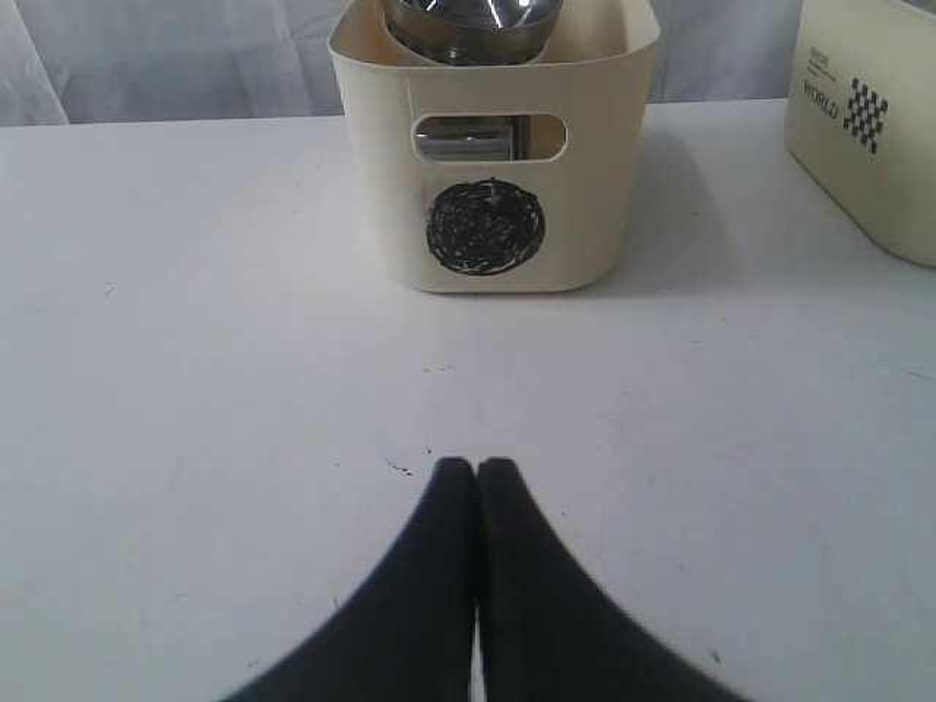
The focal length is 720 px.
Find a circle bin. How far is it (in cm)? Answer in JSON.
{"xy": [531, 223], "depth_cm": 40.5}
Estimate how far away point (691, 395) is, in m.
0.36
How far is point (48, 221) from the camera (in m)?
0.55
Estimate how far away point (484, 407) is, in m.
0.36
